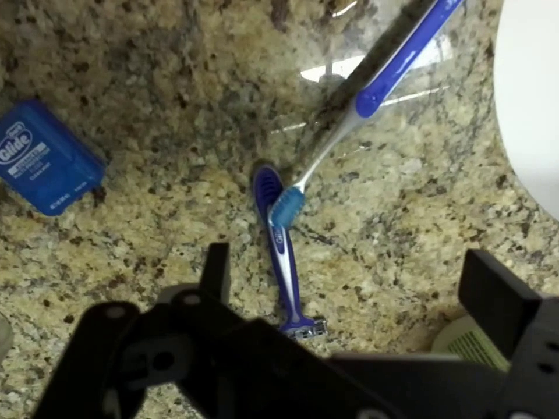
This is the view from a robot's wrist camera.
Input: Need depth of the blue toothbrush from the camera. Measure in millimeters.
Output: 197 mm.
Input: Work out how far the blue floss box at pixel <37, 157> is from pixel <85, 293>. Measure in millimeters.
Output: 96 mm.
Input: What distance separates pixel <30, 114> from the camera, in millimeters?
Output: 196 mm.
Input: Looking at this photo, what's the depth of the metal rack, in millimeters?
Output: Not in this picture.
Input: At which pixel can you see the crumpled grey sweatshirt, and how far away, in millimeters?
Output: No crumpled grey sweatshirt in view.
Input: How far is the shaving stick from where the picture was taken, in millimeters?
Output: 242 mm.
